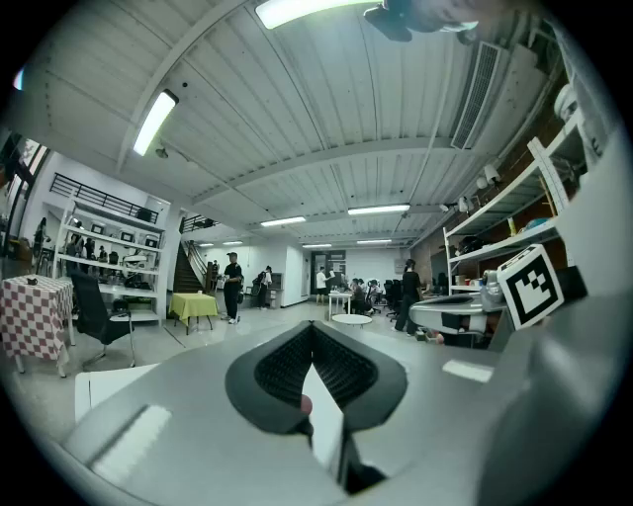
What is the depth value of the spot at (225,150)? 1.80 meters
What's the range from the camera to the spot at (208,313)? 2.30 meters
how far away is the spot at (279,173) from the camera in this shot 2.15 meters
